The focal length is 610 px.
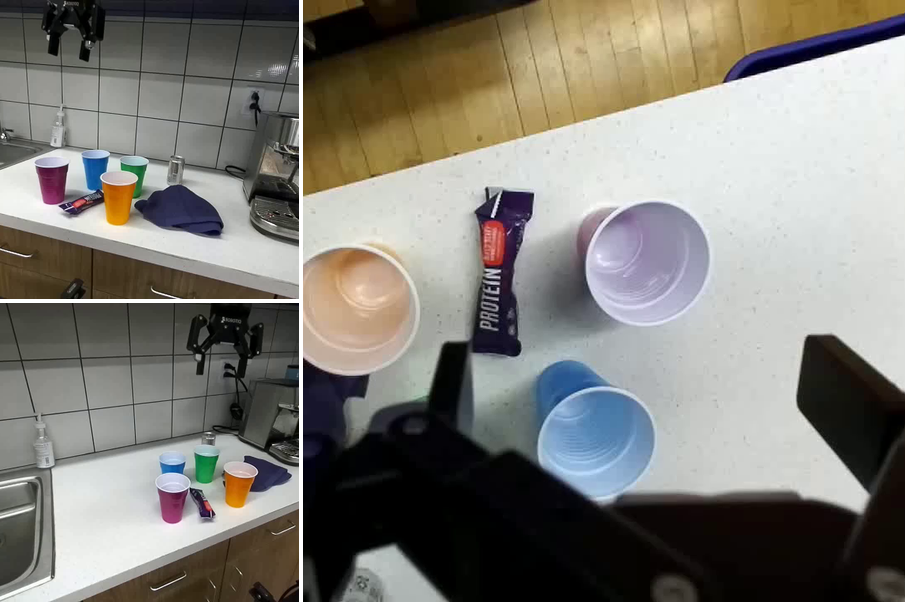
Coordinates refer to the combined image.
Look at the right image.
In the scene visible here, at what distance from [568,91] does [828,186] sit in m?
0.921

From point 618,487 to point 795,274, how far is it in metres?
0.265

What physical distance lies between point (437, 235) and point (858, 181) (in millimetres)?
383

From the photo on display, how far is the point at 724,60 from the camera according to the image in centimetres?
145.6

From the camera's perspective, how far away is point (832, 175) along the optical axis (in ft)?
1.928

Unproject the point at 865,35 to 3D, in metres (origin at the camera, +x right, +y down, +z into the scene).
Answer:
(0.521, -0.537, 1.325)

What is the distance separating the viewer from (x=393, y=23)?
1141 mm

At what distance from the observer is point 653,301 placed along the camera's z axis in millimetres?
487

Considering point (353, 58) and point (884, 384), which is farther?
point (353, 58)

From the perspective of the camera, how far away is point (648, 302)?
0.492 metres

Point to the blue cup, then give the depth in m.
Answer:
[595,438], 0.524 m

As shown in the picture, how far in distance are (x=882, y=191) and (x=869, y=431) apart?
52.0 centimetres

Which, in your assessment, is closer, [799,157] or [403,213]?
[403,213]

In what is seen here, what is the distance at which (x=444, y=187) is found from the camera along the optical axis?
502 mm

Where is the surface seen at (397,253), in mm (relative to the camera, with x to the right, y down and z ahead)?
(-176, -41, 505)

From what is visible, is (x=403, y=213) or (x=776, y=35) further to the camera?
(x=776, y=35)

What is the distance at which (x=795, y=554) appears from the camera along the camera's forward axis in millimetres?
90

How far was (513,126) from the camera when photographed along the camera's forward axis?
4.487ft
